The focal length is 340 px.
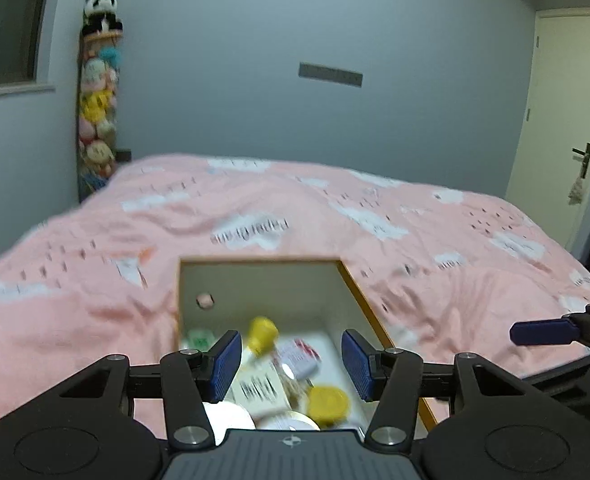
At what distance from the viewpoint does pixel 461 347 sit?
1.488ft

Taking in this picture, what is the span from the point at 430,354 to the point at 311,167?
1042 mm

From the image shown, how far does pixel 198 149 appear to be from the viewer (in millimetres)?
2071

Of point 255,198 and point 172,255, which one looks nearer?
point 172,255

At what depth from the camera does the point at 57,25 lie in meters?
1.235

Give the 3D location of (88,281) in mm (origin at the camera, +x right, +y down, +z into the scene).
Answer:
(-306, 59, 431)

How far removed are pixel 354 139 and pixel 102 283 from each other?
6.645 feet

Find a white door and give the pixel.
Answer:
(569, 113)

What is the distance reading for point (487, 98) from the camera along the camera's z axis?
2160 millimetres

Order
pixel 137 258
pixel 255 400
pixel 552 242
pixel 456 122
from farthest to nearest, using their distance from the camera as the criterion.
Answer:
pixel 456 122
pixel 552 242
pixel 137 258
pixel 255 400

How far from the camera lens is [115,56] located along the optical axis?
64.45 inches

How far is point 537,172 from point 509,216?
5.166 feet

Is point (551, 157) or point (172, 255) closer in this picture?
point (172, 255)

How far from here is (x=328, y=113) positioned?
2102mm

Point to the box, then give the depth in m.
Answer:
[259, 285], 0.436 m

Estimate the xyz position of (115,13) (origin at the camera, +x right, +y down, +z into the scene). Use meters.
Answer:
(-1.142, -1.484, 1.577)

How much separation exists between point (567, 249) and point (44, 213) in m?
3.356

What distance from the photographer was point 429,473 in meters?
0.047

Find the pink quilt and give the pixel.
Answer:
[335, 209]

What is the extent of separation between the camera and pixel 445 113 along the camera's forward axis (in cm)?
218.7
